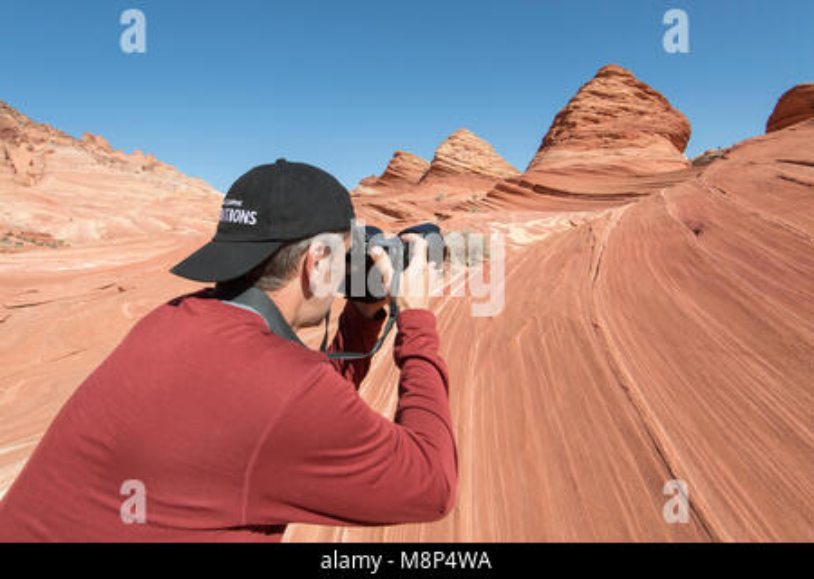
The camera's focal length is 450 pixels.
Looking at this photo, what's the depth of the camera located at (397, 254)? Measure in m. Roughly is fine. Format: JSON
Answer: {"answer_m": 0.81}
I need to know which of the camera strap located at (283, 326) and the spot at pixel (796, 476) is farther from the camera. Format: JSON
Answer: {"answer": "spot at pixel (796, 476)"}
Estimate depth: the spot at pixel (350, 342). Measure in m. Roughly is fine. Format: JSON
Answer: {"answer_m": 0.93}
The spot at pixel (775, 485) is it farther from camera than the black baseball cap located at (268, 219)? Format: JSON
Answer: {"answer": true}
How far is the black baseball cap located at (268, 219) from the camera strap located at (283, 326)? Measure in m. Roughly is fine. Format: JSON
Answer: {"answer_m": 0.14}
How much is the distance from the camera located at (397, 254) to the spot at pixel (350, 342)? Measure in m. Roughly is fine. Format: JSON
Answer: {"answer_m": 0.23}
How far does the spot at pixel (775, 485) sit from the spot at pixel (151, 411)? Measure in m. Roughly is fine. Format: JSON
Answer: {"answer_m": 0.91}
is the camera less than 0.3 meters away from the spot at pixel (151, 411)
Format: JSON
Answer: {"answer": false}
